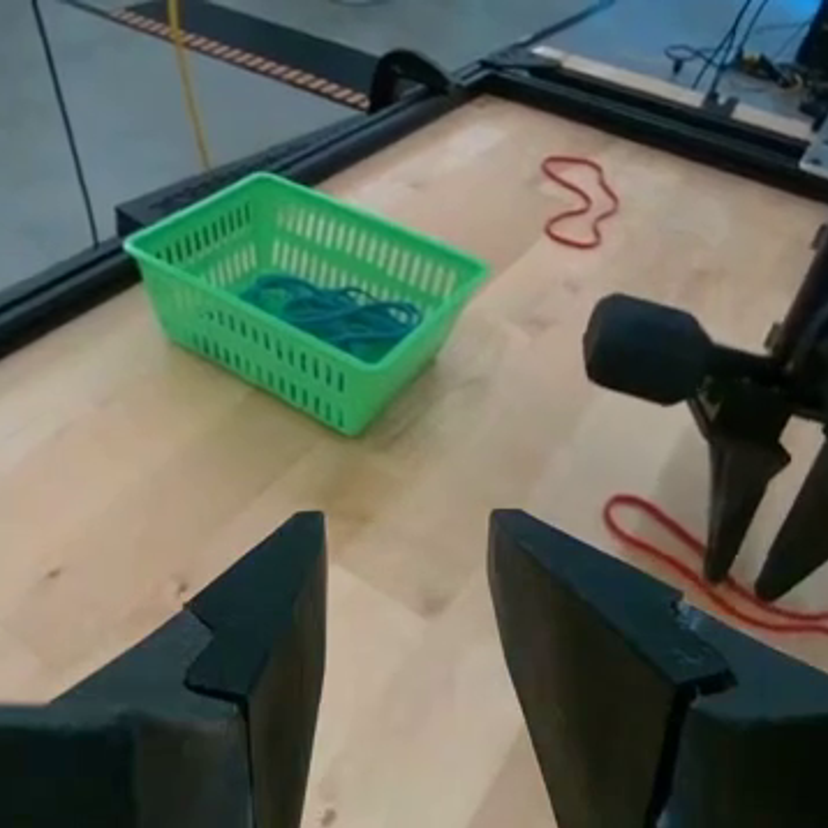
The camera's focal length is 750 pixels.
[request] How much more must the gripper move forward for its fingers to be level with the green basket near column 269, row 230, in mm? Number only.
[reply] 359
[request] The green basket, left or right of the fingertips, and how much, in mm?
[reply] left: 50
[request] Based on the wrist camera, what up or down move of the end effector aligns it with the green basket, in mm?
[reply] up: 12
